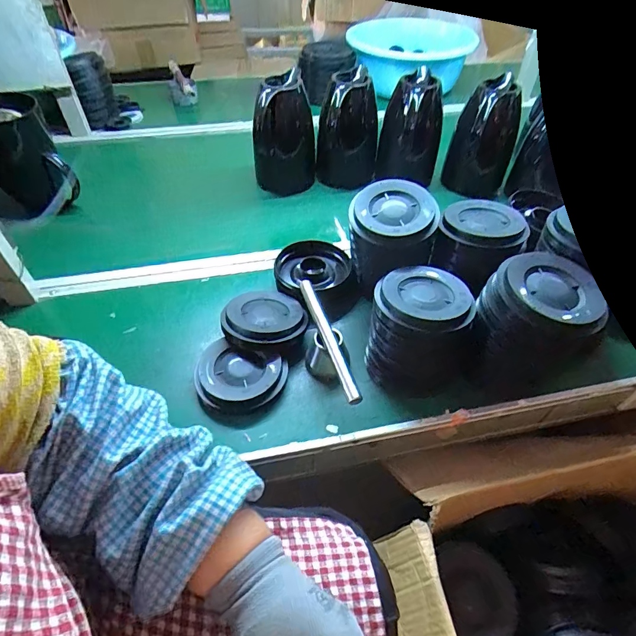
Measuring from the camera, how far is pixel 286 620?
0.825 ft

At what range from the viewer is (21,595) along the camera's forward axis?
205 mm

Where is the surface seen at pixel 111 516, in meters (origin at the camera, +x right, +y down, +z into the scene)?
(-0.135, 0.129, 0.270)

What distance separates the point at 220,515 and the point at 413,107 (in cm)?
77.4

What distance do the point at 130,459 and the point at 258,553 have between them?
0.11 metres

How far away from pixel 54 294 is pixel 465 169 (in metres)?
0.79

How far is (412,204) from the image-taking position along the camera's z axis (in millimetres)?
585

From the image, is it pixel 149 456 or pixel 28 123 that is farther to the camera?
pixel 28 123

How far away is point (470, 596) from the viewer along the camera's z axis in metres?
0.53

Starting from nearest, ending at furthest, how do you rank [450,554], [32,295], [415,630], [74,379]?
[74,379]
[415,630]
[450,554]
[32,295]

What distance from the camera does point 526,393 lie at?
1.820ft

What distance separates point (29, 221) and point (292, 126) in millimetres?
558

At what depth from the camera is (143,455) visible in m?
0.28

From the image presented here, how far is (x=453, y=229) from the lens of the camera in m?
0.60

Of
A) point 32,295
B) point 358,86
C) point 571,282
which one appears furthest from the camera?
point 358,86

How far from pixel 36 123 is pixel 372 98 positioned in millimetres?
622

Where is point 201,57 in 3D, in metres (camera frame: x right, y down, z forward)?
(-0.482, -1.080, 1.721)

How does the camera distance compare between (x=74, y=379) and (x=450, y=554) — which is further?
(x=450, y=554)

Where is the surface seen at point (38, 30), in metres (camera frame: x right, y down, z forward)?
(-0.529, -0.545, 0.785)

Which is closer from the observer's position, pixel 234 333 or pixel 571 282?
pixel 571 282

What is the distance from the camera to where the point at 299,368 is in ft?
1.91

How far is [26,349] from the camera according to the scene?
281 millimetres

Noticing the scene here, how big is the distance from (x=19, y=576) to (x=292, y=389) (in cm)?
37.3
